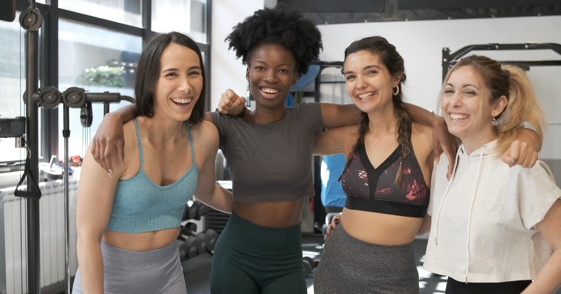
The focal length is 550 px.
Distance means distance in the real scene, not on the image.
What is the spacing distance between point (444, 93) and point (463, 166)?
9.0 inches

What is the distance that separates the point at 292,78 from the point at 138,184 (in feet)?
2.94

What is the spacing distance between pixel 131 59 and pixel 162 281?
13.8 feet

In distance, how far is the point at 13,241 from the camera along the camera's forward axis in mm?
3650

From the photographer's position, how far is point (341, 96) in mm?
6734

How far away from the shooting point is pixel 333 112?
7.33 ft

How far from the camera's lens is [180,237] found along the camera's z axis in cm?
482

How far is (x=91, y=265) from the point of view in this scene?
1.55 metres

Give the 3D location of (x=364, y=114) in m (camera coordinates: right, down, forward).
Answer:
(0.31, -0.12, 2.06)

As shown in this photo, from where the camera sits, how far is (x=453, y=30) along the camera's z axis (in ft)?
21.0

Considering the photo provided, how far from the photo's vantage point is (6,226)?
360cm

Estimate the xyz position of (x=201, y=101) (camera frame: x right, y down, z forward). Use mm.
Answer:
(-275, -157, 1909)

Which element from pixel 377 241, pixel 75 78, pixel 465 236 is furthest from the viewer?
pixel 75 78

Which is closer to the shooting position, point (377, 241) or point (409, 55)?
point (377, 241)

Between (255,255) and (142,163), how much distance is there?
26.2 inches

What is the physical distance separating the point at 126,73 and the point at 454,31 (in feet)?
12.3

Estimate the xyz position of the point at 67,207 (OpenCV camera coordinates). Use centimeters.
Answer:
(-103, 29, 264)

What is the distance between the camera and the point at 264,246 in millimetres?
2104

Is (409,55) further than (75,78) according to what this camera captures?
Yes

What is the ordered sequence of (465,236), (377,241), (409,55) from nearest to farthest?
1. (465,236)
2. (377,241)
3. (409,55)

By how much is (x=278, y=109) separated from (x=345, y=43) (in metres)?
4.76

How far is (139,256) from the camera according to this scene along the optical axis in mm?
1658
